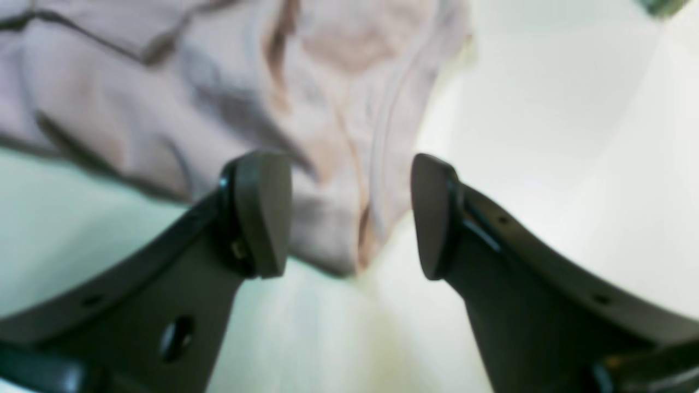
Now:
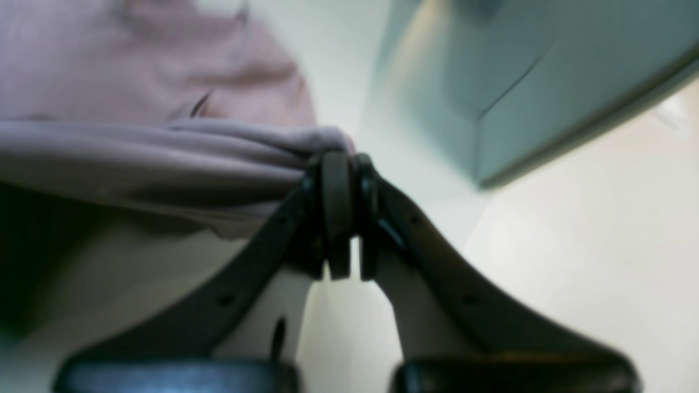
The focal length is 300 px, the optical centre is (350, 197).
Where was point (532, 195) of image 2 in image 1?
out of view
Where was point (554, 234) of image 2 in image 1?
out of view
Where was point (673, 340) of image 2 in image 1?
out of view
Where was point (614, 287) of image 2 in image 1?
out of view
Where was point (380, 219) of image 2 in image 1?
on the gripper
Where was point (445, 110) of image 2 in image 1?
out of view
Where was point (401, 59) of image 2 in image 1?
out of view
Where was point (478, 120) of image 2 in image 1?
out of view
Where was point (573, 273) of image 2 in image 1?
out of view
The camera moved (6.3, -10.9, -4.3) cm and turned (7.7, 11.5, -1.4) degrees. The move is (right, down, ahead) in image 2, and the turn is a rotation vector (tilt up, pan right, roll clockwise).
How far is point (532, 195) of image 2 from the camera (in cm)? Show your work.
In image 1: out of view, so can't triangulate
Depth by eye: about 39.7 cm
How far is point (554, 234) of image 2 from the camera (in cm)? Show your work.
In image 1: out of view, so can't triangulate
Depth by eye: about 38.7 cm
